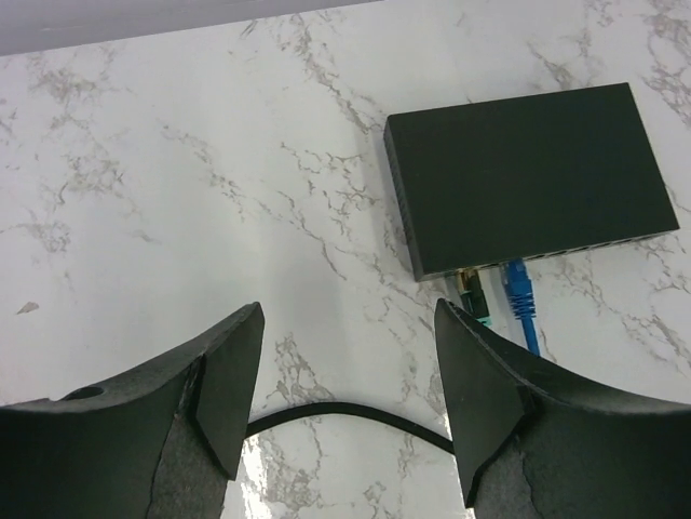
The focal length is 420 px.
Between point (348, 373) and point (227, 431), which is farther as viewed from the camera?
point (348, 373)

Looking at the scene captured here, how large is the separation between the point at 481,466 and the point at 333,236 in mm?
181

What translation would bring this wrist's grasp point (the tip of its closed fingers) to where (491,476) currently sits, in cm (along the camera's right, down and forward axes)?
(3.2, 2.8, -5.8)

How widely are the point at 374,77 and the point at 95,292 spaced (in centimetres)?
22.4

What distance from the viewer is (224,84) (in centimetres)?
28.1

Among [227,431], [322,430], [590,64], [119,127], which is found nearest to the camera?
[227,431]

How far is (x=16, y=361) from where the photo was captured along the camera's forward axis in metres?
0.237

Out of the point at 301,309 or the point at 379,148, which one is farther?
the point at 379,148

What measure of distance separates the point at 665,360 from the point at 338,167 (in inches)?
9.23

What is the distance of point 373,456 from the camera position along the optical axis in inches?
9.27

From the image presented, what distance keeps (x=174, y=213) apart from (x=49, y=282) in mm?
82

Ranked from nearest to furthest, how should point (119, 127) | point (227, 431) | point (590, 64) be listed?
point (227, 431) → point (119, 127) → point (590, 64)

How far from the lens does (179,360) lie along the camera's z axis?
0.093 metres

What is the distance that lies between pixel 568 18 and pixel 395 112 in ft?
0.503

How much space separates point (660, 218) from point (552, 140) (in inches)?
3.09

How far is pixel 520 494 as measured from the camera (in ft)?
0.249

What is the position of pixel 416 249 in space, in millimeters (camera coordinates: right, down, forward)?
(36, -7, 240)

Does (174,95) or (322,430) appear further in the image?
(174,95)

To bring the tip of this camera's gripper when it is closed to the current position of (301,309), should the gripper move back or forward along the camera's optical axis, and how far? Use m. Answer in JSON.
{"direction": "forward", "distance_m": 0.102}

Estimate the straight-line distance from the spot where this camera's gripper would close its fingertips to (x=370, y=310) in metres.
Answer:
0.105

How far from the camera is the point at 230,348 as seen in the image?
0.361 ft

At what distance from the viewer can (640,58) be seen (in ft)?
0.994

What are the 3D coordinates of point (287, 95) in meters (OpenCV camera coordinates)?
(-0.043, -0.110, 0.282)

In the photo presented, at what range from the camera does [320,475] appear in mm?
232

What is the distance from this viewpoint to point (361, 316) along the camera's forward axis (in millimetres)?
252

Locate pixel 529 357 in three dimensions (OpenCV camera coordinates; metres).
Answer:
(0.040, 0.022, 0.095)

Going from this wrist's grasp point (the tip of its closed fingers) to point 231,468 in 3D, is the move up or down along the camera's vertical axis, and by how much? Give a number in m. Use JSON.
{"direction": "down", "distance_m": 0.036}
